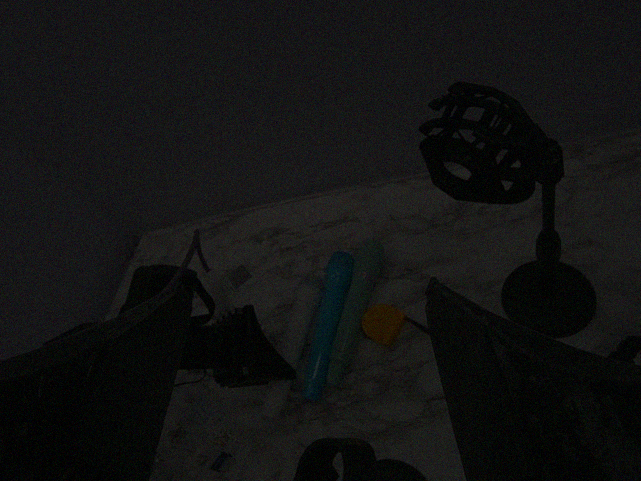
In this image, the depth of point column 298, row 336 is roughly 60.3 centimeters.
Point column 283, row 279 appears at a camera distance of 72.3 centimeters.
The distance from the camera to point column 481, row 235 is 61.3 centimeters.
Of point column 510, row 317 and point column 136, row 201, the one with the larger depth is point column 136, row 201.
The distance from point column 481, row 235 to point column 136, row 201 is 74.9 centimeters.
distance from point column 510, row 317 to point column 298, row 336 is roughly 30.1 centimeters
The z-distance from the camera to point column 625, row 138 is 60.9 centimeters.
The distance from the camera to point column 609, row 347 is 46.1 centimeters.
